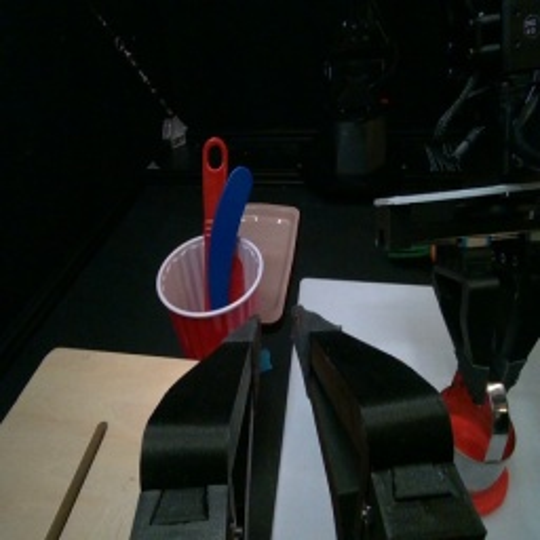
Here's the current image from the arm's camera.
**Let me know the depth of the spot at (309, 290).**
41.9 centimetres.

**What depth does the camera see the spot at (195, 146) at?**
73.2 centimetres.

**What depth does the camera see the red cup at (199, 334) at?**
26.8 centimetres.

